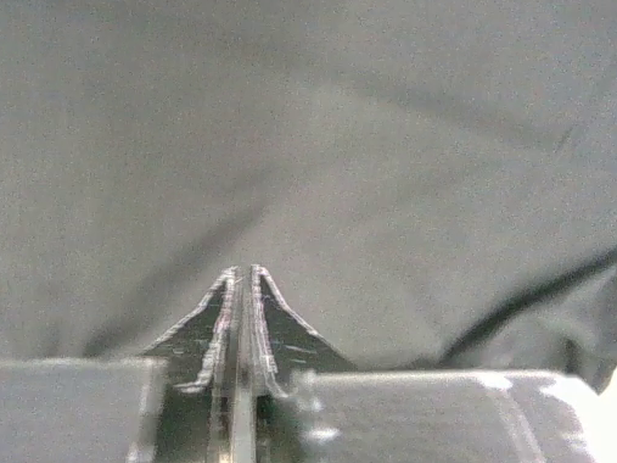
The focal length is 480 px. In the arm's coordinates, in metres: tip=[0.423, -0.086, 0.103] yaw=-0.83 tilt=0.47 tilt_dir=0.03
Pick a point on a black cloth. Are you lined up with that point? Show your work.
Black cloth: at (380, 113)
Going straight down, the gripper lands at: (184, 166)
Gap right in the picture ≈ 0.101 m
Gap up in the picture ≈ 0.014 m
Picture right, in the arm's axes = (cos(yaw), sin(yaw)) = (cos(-0.83), sin(-0.83)) = (0.675, -0.738)
Picture up, in the arm's axes = (-sin(yaw), cos(yaw)) = (0.738, 0.675)
Move = gap right · picture right + gap up · picture up = 0.101 · (0.675, -0.738) + 0.014 · (0.738, 0.675) = (0.079, -0.065) m
New position = tip + move = (0.423, -0.086) + (0.079, -0.065) = (0.502, -0.151) m
Length of the move = √(0.079² + (-0.065)²) = 0.102 m
Lined up (within 0.02 m)? 0.102 ≥ 0.02, so no
